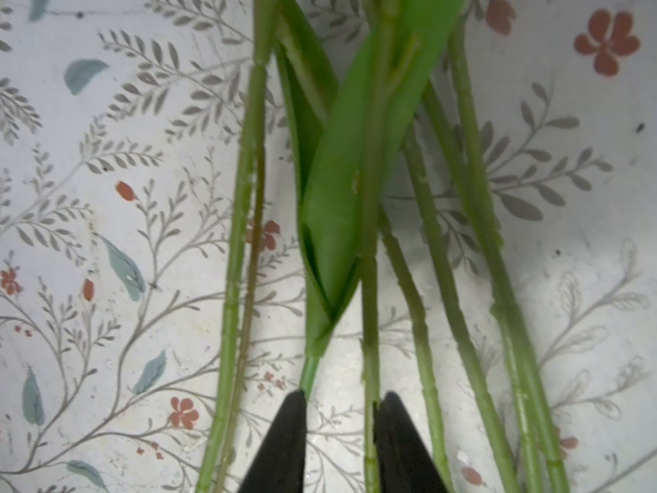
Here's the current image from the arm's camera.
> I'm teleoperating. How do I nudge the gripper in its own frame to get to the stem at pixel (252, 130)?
Left 1.3 inches, up 2.0 inches and forward 2.9 inches
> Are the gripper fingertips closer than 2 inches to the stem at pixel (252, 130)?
No
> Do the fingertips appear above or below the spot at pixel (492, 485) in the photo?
Above
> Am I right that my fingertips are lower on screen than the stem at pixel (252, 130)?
Yes
